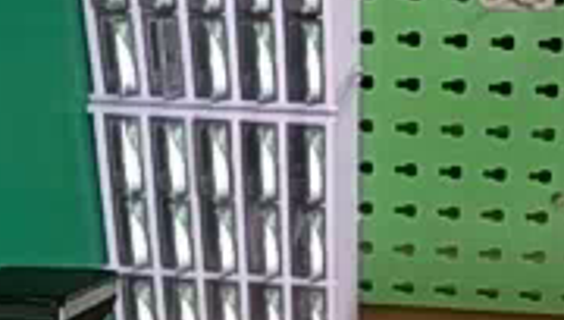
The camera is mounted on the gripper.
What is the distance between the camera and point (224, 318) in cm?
Around 69.6 cm.
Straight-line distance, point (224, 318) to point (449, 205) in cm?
They're about 26.7 cm apart.
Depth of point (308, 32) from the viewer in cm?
Maybe 57.0 cm.
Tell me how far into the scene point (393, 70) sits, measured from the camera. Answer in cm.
The camera is 71.5 cm from point (393, 70).
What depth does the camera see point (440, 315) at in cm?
Close to 83.3 cm.
